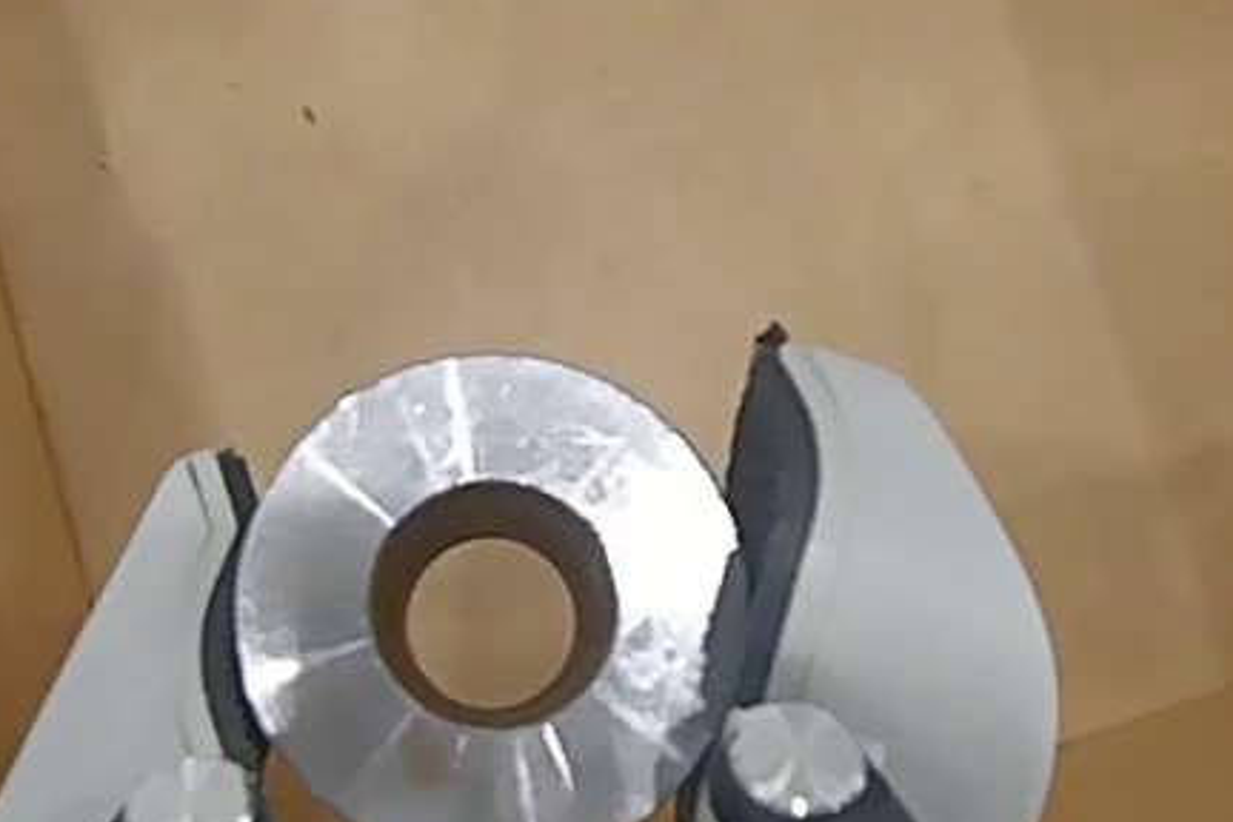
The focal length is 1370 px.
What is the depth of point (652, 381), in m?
0.20
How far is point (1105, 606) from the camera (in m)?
0.20
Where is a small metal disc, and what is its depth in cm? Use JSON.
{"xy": [552, 458], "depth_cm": 11.2}
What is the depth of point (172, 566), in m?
0.11
